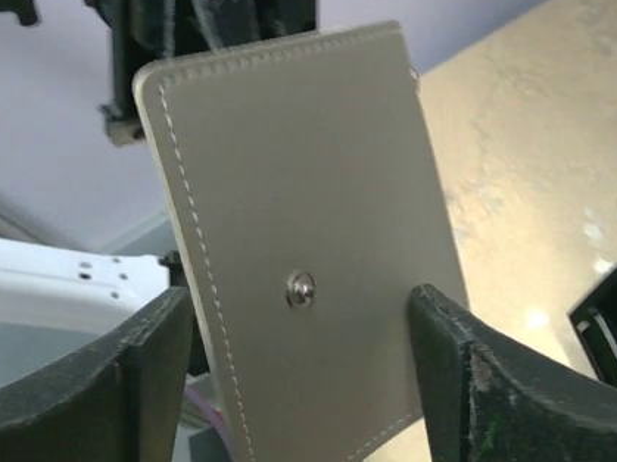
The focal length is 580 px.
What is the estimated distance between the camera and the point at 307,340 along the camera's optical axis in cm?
13.2

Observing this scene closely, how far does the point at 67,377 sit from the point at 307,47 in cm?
8.9

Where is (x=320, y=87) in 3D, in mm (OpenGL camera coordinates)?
(3, 34, -136)

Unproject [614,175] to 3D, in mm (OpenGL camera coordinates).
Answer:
(269, 48, -507)

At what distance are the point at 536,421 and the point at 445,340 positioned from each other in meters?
0.039

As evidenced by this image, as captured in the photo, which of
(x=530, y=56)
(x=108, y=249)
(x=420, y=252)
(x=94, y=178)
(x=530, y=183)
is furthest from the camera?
(x=108, y=249)

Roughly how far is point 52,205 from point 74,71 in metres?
0.209

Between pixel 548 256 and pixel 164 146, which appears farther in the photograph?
pixel 548 256

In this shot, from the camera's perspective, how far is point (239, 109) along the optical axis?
12.3 cm

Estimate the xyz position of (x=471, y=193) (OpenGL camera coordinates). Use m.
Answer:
(0.161, 0.037, -0.571)

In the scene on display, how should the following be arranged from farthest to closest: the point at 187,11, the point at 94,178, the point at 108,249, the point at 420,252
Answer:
the point at 108,249 → the point at 94,178 → the point at 187,11 → the point at 420,252

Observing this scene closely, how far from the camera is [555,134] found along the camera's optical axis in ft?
1.831

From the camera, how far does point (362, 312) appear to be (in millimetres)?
141

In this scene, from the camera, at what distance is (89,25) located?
23.74 inches

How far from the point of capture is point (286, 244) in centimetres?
12.9

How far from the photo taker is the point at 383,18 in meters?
0.673

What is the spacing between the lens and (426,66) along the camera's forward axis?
0.732 m

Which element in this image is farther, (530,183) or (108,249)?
(108,249)

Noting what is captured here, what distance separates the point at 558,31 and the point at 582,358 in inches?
14.47

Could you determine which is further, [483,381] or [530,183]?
[530,183]

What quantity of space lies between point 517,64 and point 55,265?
0.507 metres

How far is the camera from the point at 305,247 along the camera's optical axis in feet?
0.434

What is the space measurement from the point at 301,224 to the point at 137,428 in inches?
2.23
